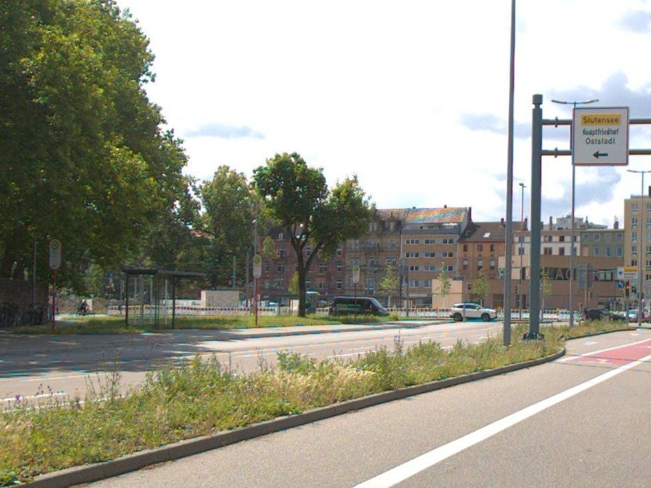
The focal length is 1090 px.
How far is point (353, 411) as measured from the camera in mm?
13384

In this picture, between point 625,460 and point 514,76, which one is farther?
point 514,76

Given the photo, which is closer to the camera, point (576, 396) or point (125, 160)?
point (576, 396)

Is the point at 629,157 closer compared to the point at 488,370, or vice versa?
the point at 488,370

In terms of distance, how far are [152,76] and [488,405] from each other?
2155 inches

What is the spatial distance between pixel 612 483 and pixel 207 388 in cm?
561

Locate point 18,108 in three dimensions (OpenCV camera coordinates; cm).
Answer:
(-1029, -433, 3855)

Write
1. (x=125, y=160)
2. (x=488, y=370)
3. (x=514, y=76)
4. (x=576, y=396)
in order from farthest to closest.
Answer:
(x=125, y=160)
(x=514, y=76)
(x=488, y=370)
(x=576, y=396)

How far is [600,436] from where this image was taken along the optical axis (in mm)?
11785

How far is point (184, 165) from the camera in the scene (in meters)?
70.2

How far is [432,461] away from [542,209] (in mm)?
25279

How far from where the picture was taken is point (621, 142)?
3322 centimetres

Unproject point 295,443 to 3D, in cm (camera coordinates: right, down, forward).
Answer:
(-30, 185, 1071)

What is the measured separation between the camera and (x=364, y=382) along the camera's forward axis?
15222 millimetres

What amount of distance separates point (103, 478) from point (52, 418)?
2.40 m

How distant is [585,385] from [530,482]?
10.6m

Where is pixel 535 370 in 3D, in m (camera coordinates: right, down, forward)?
(4.37, 2.53, 22.49)

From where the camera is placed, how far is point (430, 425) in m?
12.4

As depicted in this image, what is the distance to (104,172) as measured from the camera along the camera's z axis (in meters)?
46.8

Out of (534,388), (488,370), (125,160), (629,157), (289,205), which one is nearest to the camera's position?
(534,388)

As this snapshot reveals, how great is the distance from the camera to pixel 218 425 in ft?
35.9

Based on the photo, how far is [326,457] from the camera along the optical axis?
9.74 meters

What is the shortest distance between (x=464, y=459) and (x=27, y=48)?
86.7ft
